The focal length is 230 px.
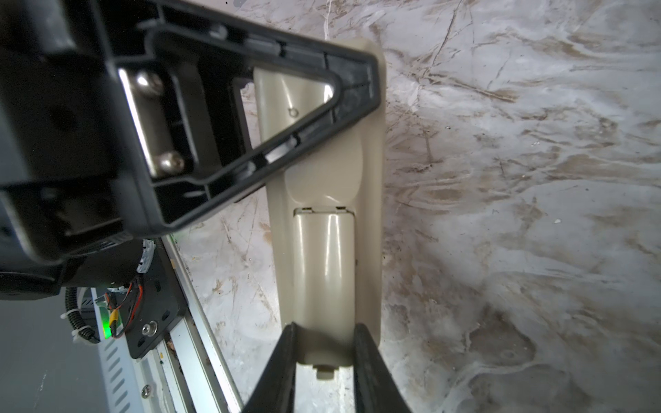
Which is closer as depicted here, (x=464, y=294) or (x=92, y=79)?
(x=92, y=79)

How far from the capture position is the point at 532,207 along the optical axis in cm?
17.0

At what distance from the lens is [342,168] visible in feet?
0.284

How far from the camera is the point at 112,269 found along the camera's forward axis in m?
0.238

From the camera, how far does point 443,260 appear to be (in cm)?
17.7

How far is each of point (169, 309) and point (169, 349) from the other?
0.125ft

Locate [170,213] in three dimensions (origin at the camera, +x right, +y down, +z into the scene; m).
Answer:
(-0.048, 0.003, 0.072)

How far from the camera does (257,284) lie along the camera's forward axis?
22.3 centimetres

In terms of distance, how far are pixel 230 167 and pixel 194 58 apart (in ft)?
0.117

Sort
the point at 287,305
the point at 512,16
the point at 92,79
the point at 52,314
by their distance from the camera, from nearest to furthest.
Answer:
the point at 92,79 → the point at 287,305 → the point at 512,16 → the point at 52,314

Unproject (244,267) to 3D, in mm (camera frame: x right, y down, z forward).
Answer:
(-81, 60, 235)

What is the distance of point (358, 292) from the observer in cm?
9.5

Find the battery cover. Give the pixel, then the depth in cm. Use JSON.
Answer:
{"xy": [324, 272], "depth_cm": 8.8}

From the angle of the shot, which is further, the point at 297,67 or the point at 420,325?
the point at 420,325

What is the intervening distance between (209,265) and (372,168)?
0.228m

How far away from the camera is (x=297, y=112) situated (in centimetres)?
8.1

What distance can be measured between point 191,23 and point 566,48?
0.287m

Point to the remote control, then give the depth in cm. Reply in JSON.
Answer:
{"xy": [322, 250], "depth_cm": 8.8}

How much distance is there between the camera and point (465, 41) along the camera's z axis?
0.233m
